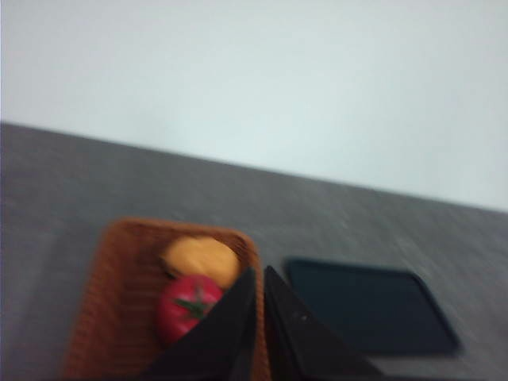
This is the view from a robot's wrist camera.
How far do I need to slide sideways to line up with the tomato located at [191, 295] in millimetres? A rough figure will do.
73 to the left
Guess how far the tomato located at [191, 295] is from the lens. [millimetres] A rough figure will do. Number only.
383
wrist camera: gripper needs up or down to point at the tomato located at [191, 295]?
down
